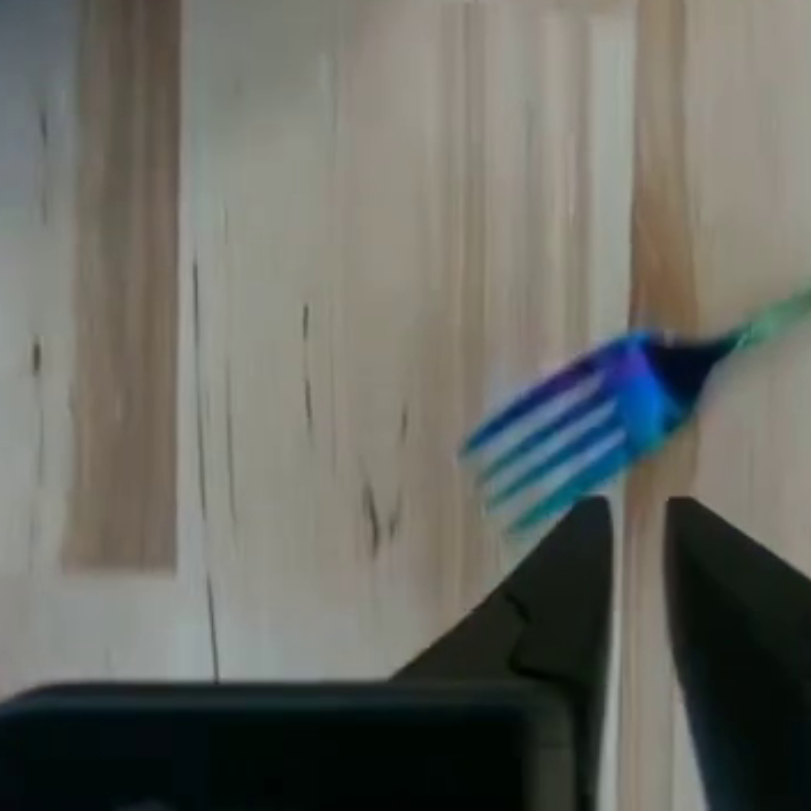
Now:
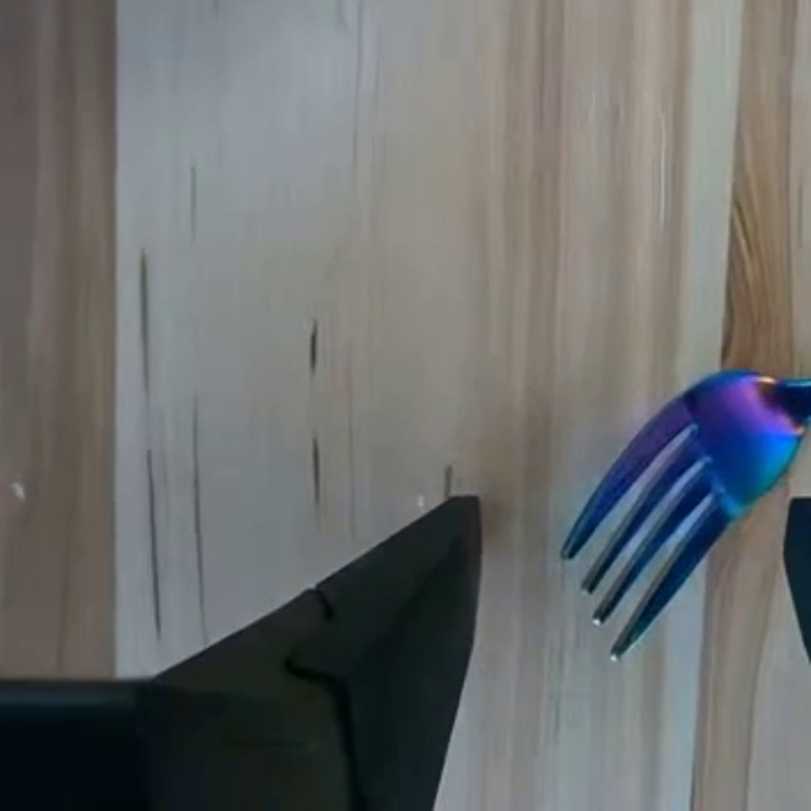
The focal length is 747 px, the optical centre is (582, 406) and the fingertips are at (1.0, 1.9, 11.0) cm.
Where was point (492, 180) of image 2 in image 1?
[431, 185]
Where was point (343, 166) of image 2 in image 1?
[325, 192]
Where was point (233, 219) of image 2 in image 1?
[253, 235]
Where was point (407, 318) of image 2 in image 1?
[371, 297]
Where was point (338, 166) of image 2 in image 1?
[321, 192]
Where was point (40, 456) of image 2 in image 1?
[132, 396]
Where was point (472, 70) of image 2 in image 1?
[415, 108]
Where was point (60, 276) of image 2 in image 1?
[145, 281]
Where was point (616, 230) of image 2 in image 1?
[532, 216]
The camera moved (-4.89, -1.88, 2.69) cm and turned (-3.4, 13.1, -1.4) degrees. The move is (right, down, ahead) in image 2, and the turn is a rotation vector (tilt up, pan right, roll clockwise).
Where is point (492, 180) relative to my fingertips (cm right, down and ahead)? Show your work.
Same point in image 1: (431, 185)
Lens distortion: small
Corrected for the turn = (431, 185) rotated by (3.4, -13.1, 1.4) degrees = (243, 110)
Parallax in x = 243 − 492 = -249 px
Pixels from centre = 243 − 582 = -339 px
Depth = (focal length × move right − pixels from centre × move ahead) ÷ parallax = (747 × (-4.89) − (-339) × 2.69) ÷ (-249) = (-3652.83 − (-911.91)) ÷ (-249) = -2740.92 ÷ (-249) = 11.0 cm
Right of the camera = (x − centre x) × depth ÷ focal length = (492 − 582) × 11.0 ÷ 747 = -1.3 cm
Down from the camera = (y − centre y) × depth ÷ focal length = (180 − 406) × 11.0 ÷ 747 = -3.3 cm
Offset = (right, down, depth) − fingertips = (-1.3, -3.3, 11.0) − (1.0, 1.9, 11.0) = (-2.3, -5.2, 0.0) cm
Is that point where the fingertips would close? no
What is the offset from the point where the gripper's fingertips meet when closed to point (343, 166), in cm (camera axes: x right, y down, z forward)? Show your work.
Same point in image 1: (325, 192)
Lens distortion: small
Corrected for the turn = (325, 192) rotated by (3.4, -13.1, 1.4) degrees = (112, 105)
Parallax in x = 112 − 343 = -231 px
Pixels from centre = 112 − 582 = -470 px
Depth = (focal length × move right − pixels from centre × move ahead) ÷ parallax = (747 × (-4.89) − (-470) × 2.69) ÷ (-231) = (-3652.83 − (-1264.3)) ÷ (-231) = -2388.53 ÷ (-231) = 10.3 cm
Right of the camera = (x − centre x) × depth ÷ focal length = (343 − 582) × 10.3 ÷ 747 = -3.3 cm
Down from the camera = (y − centre y) × depth ÷ focal length = (166 − 406) × 10.3 ÷ 747 = -3.3 cm
Offset = (right, down, depth) − fingertips = (-3.3, -3.3, 10.3) − (1.0, 1.9, 11.0) = (-4.3, -5.2, -0.7) cm
Is that point where the fingertips would close? no
